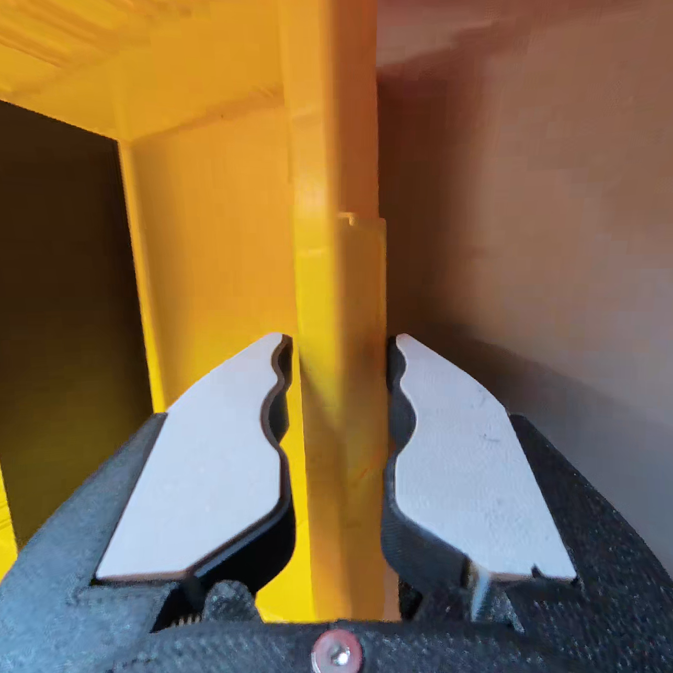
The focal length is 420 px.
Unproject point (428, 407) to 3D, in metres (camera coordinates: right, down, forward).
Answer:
(0.021, 0.017, 0.095)

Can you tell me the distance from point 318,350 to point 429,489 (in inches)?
2.19

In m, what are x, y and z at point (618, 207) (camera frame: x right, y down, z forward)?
(0.081, -0.036, 0.123)

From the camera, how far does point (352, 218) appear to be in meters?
0.12

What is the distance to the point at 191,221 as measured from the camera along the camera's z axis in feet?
0.64

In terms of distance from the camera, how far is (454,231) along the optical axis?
0.15 metres

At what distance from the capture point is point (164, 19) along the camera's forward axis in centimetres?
13.2

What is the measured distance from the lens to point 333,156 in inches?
4.32

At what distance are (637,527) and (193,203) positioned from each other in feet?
0.69

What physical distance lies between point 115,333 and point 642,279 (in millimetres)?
216

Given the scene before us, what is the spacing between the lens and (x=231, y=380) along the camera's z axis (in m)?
0.10

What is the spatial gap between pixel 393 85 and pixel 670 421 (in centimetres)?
14.0

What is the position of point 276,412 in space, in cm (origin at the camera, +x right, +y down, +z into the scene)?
(-1.4, 1.9, 10.1)

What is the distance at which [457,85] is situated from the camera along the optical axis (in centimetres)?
14.1

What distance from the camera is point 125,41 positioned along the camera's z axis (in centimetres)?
14.1

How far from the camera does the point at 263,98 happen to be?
16.4 centimetres
